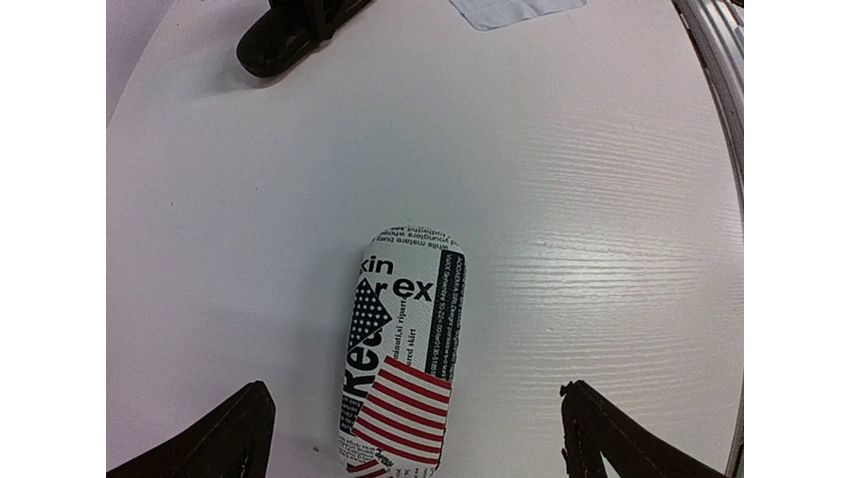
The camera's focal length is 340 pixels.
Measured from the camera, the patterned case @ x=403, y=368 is 17.0 centimetres away.
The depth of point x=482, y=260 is 21.7 centimetres.
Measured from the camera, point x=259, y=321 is 22.5 centimetres away.
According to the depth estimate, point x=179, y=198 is 26.0 centimetres from the camera.
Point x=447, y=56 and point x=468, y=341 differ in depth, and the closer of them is point x=468, y=341.
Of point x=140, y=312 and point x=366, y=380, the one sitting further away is point x=140, y=312.
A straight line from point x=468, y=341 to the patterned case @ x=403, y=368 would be 5.4 centimetres long.
